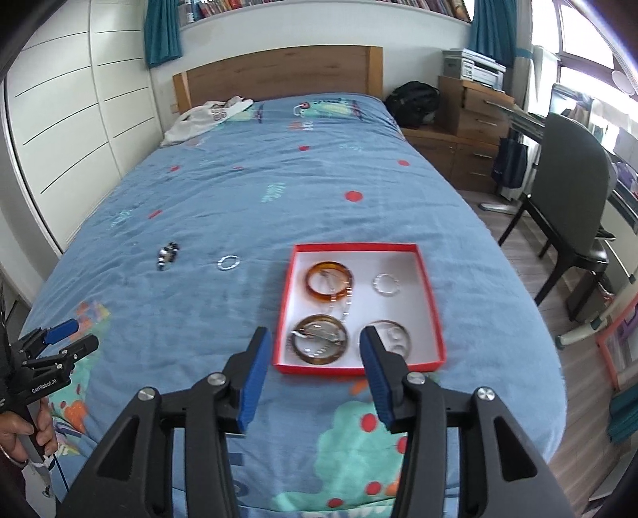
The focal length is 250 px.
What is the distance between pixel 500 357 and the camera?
0.259 metres

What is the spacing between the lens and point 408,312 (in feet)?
1.106

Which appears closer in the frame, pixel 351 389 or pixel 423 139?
pixel 351 389

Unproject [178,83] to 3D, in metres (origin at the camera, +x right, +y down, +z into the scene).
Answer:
(-1.064, -1.428, 1.262)

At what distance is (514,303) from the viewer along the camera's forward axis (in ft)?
1.056

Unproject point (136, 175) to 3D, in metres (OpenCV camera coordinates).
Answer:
(-0.880, -0.456, 0.899)

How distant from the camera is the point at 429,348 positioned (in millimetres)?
290

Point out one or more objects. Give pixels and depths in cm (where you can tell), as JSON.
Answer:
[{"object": "bed", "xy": [247, 191], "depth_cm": 61.0}, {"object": "red box", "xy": [433, 315], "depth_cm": 29.8}, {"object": "silver ring", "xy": [228, 263]}]

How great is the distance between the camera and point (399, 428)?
0.064m

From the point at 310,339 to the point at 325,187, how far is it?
1.374 feet

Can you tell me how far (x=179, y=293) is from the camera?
1.272 feet

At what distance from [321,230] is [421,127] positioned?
144.4 centimetres

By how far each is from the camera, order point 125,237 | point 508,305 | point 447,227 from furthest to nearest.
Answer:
1. point 125,237
2. point 447,227
3. point 508,305

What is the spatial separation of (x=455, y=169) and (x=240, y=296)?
175.2cm

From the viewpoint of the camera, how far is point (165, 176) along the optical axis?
0.775 m

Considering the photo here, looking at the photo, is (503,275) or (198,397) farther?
(503,275)

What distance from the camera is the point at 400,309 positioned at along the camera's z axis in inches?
13.53

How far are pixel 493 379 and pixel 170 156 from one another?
1.411 m
